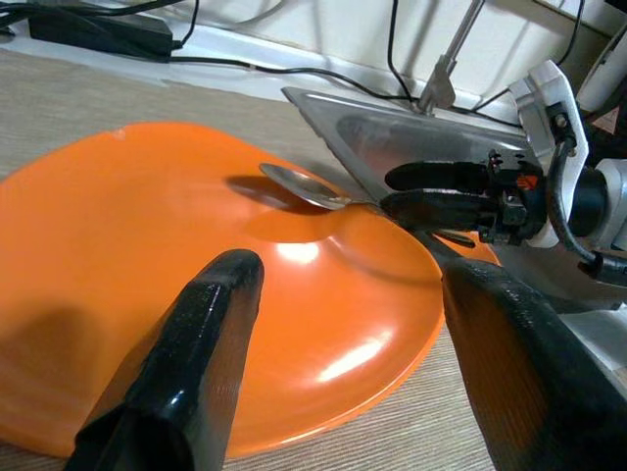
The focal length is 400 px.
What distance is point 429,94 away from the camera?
620 mm

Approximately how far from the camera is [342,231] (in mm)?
269

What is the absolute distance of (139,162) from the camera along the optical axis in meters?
0.25

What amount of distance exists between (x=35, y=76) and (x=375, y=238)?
30.2cm

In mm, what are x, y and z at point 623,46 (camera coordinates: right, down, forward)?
(527, -327, 663)

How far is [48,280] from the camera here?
0.532 feet

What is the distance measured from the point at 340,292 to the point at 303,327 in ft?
0.12

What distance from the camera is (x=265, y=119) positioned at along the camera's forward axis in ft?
1.33

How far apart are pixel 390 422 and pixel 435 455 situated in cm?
2.2

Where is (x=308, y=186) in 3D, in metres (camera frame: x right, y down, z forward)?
(-0.004, -0.036, 0.280)

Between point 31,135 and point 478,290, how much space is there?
0.28 m

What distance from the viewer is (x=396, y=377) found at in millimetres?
172

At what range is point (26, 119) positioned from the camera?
0.864 feet

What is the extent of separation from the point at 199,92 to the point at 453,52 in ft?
1.35

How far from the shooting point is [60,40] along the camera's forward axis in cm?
39.2

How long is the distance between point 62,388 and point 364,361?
0.393ft

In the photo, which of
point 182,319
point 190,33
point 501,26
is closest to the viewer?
point 182,319

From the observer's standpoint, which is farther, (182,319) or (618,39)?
(618,39)

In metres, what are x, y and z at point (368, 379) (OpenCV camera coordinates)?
(0.024, 0.062, 0.173)

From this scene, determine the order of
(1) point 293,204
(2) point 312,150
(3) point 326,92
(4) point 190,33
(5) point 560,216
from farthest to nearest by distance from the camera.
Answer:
(3) point 326,92 → (4) point 190,33 → (2) point 312,150 → (1) point 293,204 → (5) point 560,216

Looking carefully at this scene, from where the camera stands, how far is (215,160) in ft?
0.93

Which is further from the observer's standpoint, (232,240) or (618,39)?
(618,39)

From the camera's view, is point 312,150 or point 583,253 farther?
point 312,150
